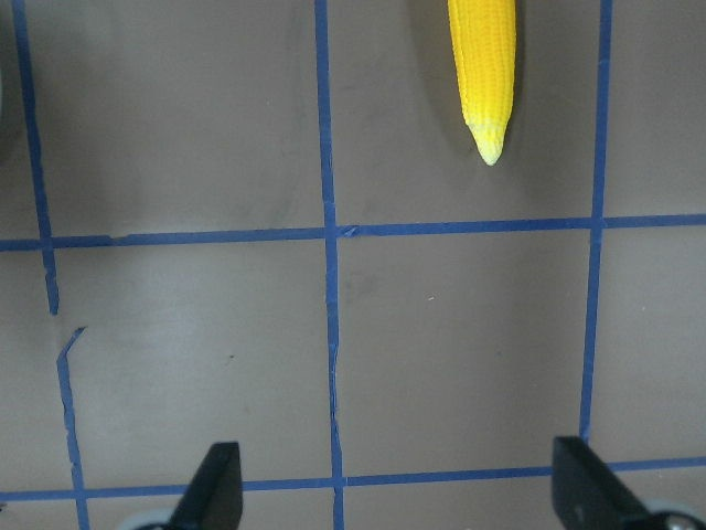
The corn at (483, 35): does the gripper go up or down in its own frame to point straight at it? up
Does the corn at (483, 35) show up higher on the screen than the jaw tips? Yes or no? yes
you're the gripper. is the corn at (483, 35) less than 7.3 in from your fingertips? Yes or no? no
